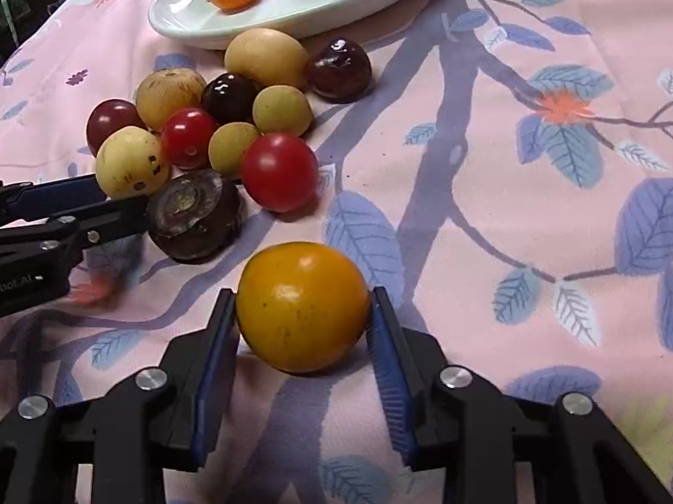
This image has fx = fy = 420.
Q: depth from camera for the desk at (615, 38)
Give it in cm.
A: about 16.8 cm
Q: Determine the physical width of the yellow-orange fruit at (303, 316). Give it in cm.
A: about 3.6 cm
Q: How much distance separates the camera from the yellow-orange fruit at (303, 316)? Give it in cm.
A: about 9.9 cm
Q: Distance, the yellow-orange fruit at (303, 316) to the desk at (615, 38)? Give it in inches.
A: about 8.5 in
